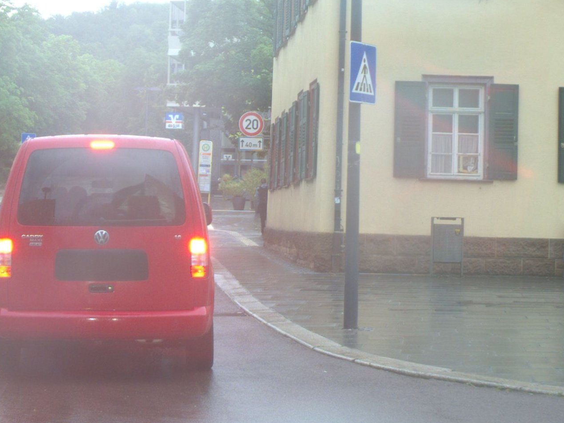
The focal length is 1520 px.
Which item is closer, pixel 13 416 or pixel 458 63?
pixel 13 416

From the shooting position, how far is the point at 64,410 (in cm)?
1090

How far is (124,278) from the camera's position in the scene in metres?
11.0

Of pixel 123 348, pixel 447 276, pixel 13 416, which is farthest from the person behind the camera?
pixel 447 276

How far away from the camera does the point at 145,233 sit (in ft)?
36.4

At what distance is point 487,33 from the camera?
80.7 feet

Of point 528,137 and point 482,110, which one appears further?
point 482,110

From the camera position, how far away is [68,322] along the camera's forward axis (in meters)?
11.0

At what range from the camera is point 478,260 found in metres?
24.4

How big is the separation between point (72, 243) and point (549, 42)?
49.6 feet

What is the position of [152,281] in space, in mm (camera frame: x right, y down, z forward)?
(-947, 508, 11107)

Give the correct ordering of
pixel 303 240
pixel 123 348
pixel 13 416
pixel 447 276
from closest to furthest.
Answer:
pixel 13 416 < pixel 123 348 < pixel 447 276 < pixel 303 240

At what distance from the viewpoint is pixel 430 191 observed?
24486 millimetres

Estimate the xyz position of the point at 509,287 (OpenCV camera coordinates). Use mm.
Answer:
(3631, 1200, 24438)

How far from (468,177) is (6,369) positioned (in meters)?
14.3

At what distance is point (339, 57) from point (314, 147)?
3276mm

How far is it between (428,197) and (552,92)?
2.63m

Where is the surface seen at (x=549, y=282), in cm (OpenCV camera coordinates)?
(421, 111, 2414)

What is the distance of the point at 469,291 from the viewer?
24.0m

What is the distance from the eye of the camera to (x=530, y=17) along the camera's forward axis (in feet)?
80.9

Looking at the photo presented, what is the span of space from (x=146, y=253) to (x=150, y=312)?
429 millimetres

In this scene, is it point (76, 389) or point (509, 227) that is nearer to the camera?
point (76, 389)

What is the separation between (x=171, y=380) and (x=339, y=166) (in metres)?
13.5
